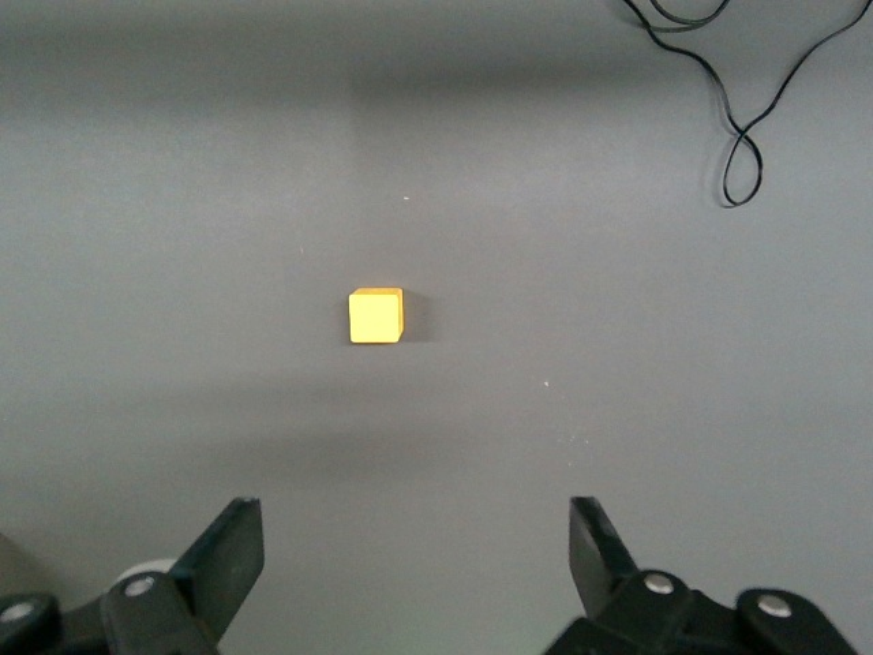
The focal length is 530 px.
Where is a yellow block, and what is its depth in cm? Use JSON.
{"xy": [374, 307], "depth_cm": 52.3}
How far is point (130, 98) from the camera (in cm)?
55.6
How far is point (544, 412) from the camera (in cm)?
60.9
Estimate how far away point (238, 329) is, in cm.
59.9
